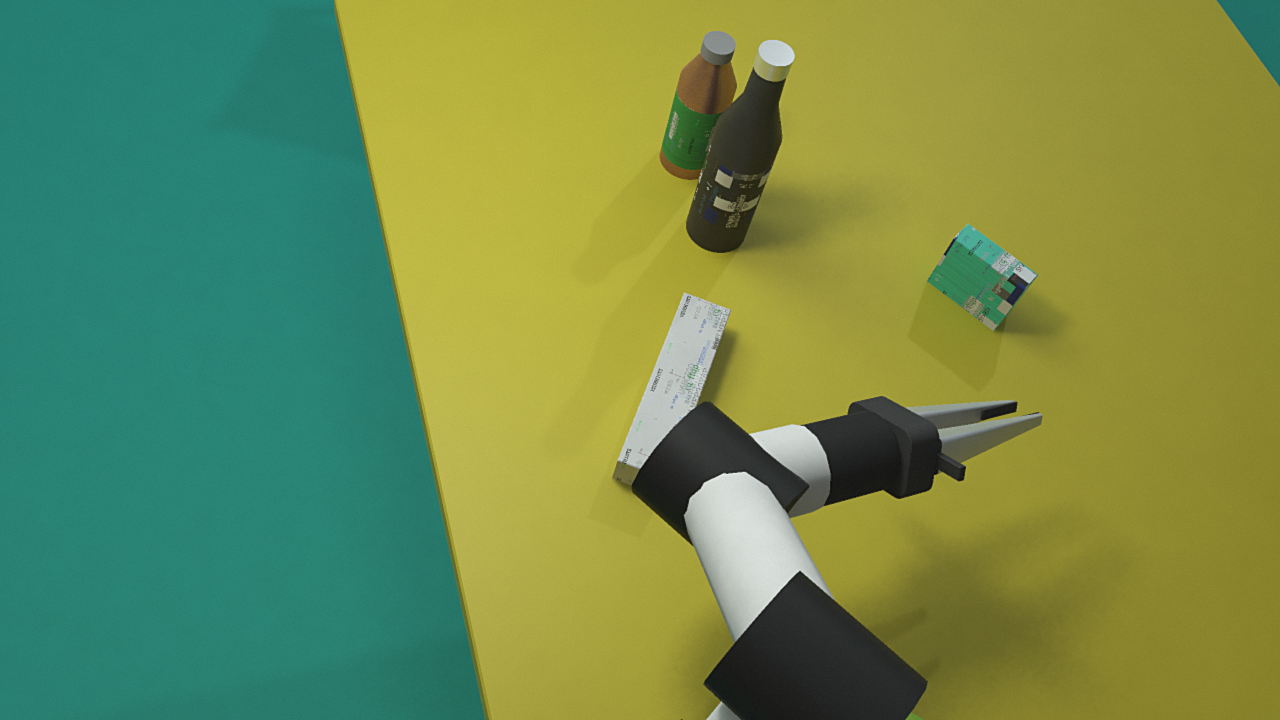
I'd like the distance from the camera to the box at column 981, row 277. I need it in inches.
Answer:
about 43 inches
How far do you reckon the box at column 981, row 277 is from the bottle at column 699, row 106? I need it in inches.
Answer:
about 12 inches
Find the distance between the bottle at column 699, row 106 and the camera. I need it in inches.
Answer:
about 43 inches
